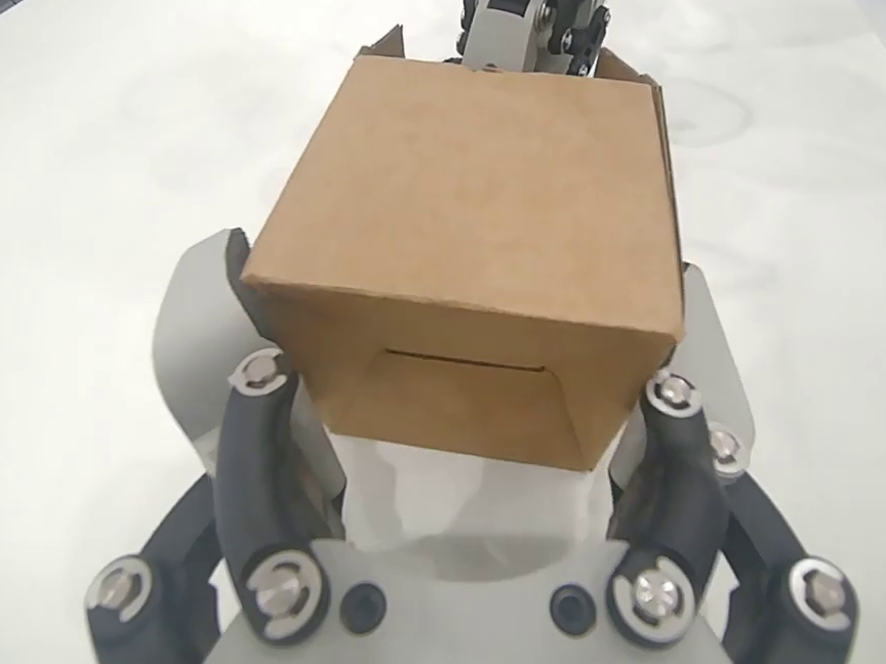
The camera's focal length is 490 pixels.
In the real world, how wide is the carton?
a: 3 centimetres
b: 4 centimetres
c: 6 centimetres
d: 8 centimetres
d: 8 centimetres

